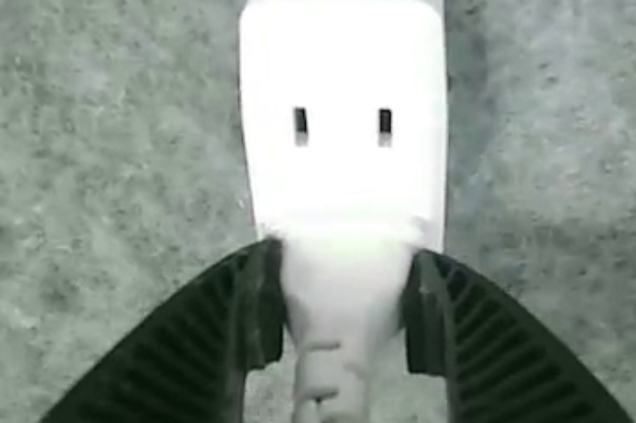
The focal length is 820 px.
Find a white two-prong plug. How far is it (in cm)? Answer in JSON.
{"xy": [343, 26], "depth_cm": 11.5}
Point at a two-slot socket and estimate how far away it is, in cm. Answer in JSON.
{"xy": [299, 110], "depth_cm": 11.9}
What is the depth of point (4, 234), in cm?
16.1
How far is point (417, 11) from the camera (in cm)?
11.6
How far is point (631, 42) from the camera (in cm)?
12.7
